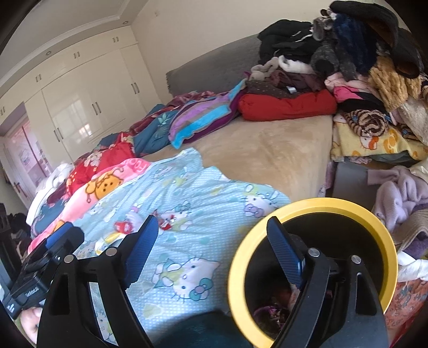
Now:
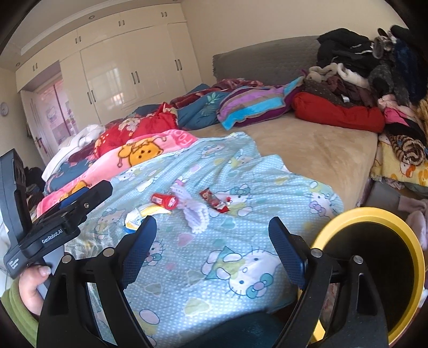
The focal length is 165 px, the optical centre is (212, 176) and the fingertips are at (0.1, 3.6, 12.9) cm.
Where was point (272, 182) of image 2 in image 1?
[208, 194]
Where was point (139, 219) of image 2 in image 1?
[105, 245]
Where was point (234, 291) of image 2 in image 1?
[179, 295]
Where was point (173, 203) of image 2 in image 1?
[128, 228]
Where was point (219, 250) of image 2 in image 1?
[163, 262]
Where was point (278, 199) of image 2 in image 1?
[213, 209]
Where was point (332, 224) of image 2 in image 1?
[261, 224]
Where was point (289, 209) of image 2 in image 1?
[223, 217]
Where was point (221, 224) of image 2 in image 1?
[165, 240]
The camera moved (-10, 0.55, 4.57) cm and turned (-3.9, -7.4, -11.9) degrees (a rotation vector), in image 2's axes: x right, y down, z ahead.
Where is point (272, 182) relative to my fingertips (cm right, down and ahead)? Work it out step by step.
Same point in image 1: (208, 194)
Lens distortion: too large to triangulate
Depth ≈ 35.8 cm
Right of the camera ≈ 13.7 cm
Down from the camera ≈ 1.5 cm
From the fingertips = (right, down, depth) − fingertips = (13.7, 1.5, 35.8) − (0.1, 3.6, 12.9) = (13.6, -2.1, 22.9) cm
Between the fingers? no
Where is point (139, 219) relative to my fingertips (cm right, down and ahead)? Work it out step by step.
Same point in image 1: (105, 245)
Lens distortion: too large to triangulate
Depth ≈ 33.2 cm
Right of the camera ≈ -16.4 cm
Down from the camera ≈ 9.6 cm
From the fingertips = (right, down, depth) − fingertips = (-16.4, 9.6, 33.2) − (0.1, 3.6, 12.9) = (-16.5, 6.0, 20.3) cm
Between the fingers? no
